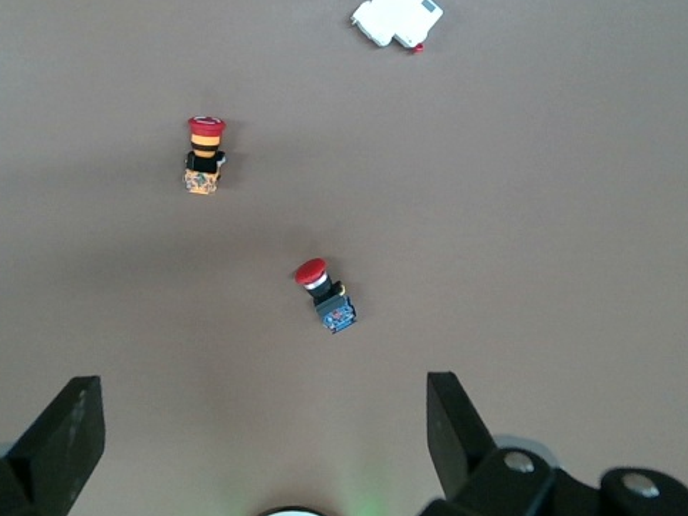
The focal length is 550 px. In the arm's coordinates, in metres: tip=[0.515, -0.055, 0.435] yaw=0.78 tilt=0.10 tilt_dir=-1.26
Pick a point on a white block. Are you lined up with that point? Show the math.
White block: at (396, 2)
Going straight down, the gripper lands at: (304, 156)
Gap right in the image ~ 0.090 m
Gap up in the image ~ 0.154 m
Image right, in the arm's axes = (cos(yaw), sin(yaw)) = (cos(0.78), sin(0.78)) = (0.711, 0.703)
Image up, in the arm's axes = (-sin(yaw), cos(yaw)) = (-0.703, 0.711)
Move = gap right * image right + gap up * image up = 0.090 * (0.711, 0.703) + 0.154 * (-0.703, 0.711) = (-0.044, 0.173) m
Target = tip + move = (0.515, -0.055) + (-0.044, 0.173) = (0.471, 0.118) m
Length of the move = sqrt((-0.044)**2 + 0.173**2) = 0.179 m
Lined up (within 0.02 m)? 0.179 >= 0.02, so no
